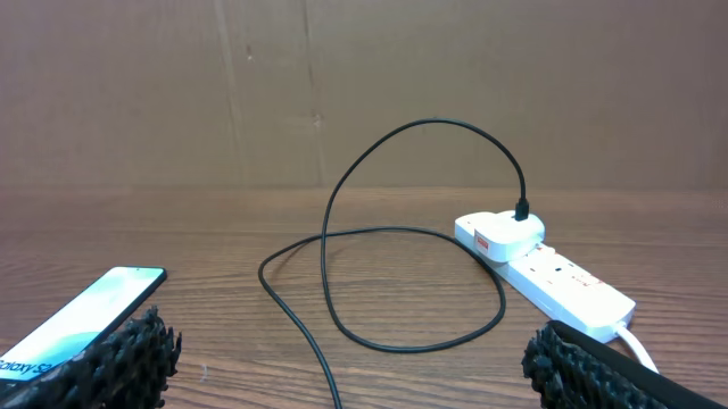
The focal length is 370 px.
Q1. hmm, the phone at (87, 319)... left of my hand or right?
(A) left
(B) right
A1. A

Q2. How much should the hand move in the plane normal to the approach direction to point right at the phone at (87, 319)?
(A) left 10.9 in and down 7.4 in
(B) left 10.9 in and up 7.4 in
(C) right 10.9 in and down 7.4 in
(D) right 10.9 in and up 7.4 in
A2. A

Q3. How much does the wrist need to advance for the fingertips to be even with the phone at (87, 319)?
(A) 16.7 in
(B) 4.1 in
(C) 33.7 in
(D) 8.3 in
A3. D

